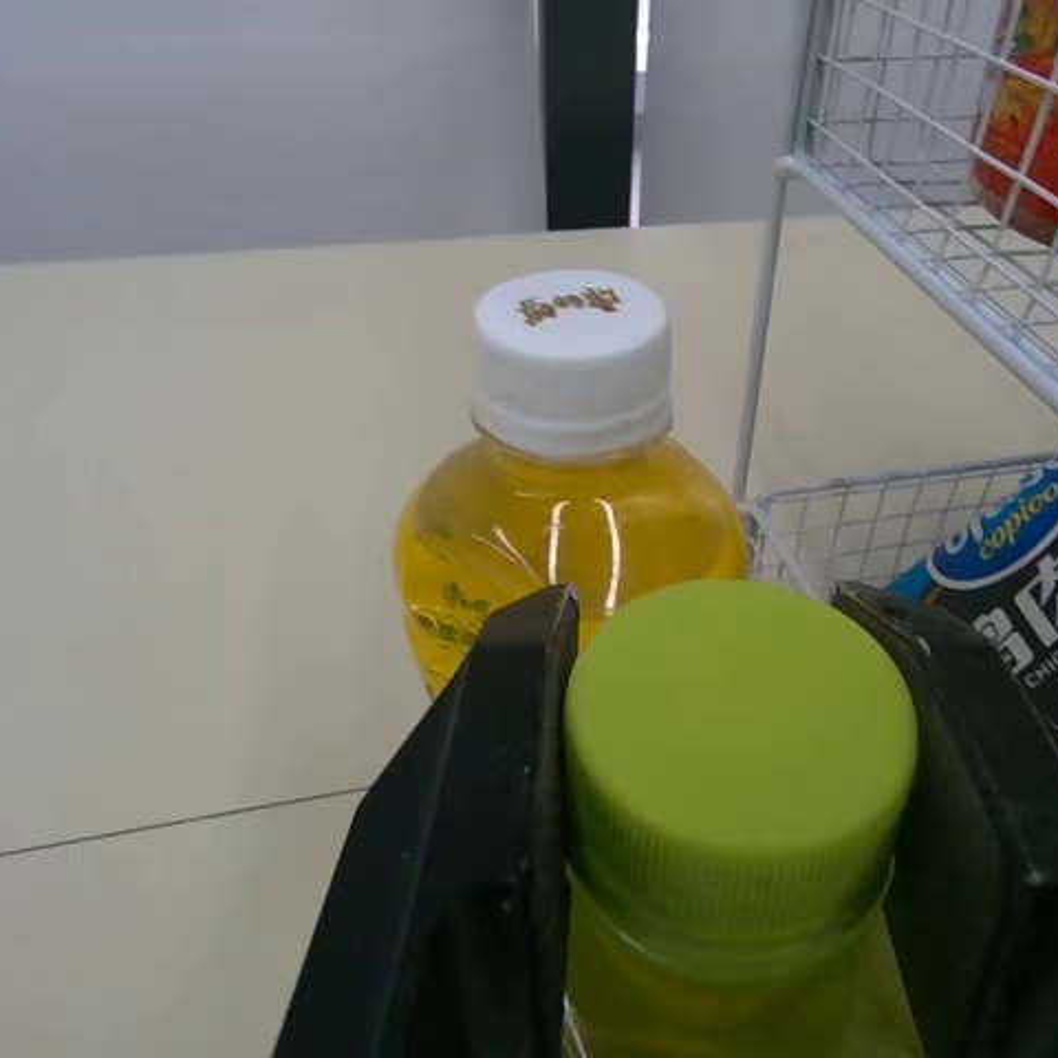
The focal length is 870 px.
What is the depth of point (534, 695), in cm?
7.4
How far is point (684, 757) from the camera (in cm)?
6.8
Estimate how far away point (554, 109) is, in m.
0.626
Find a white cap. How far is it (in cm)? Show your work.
Location: (574, 371)
Edges: (479, 363), (668, 363)
Size in the image = 668 − 479 = 189 px
True size ≈ 2.7 cm
Depth = focal length × true size ÷ size in the image = 870 × 2.7 ÷ 189 = 12.4 cm
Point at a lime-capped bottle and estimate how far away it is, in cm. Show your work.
Location: (739, 739)
Edges: (572, 820), (901, 818)
Size in the image = √((901 − 572)² + (820 − 818)²) = 329 px
True size ≈ 2.6 cm
Depth = focal length × true size ÷ size in the image = 870 × 2.6 ÷ 329 = 6.9 cm
